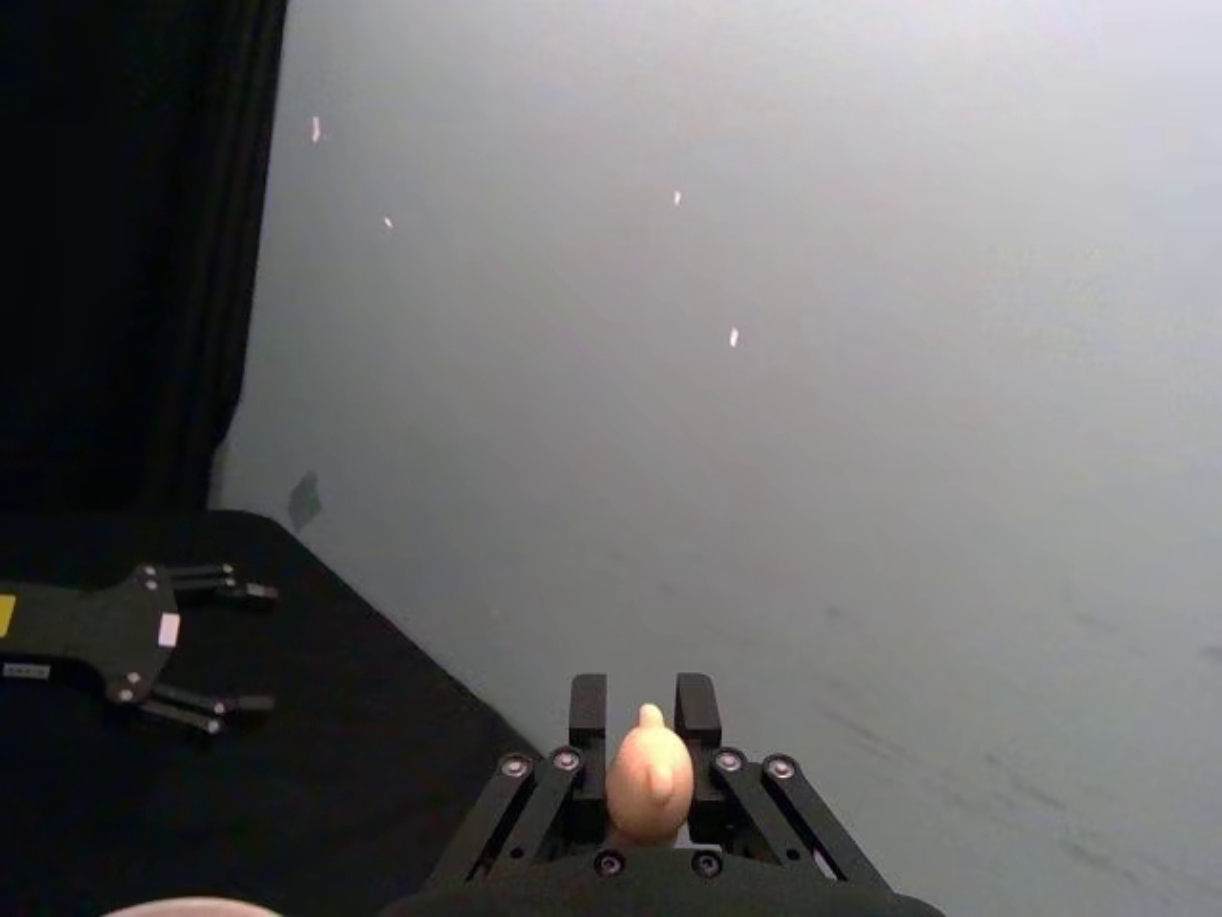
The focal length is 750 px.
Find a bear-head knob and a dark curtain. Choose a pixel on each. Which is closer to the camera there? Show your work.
Bear-head knob: at (650, 774), depth ≈ 12.8 cm
Dark curtain: at (115, 251), depth ≈ 86.3 cm
Depths: 12.8 < 86.3
Closer to the camera: bear-head knob
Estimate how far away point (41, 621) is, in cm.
36.1
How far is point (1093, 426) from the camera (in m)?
0.376
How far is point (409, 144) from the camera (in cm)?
74.3
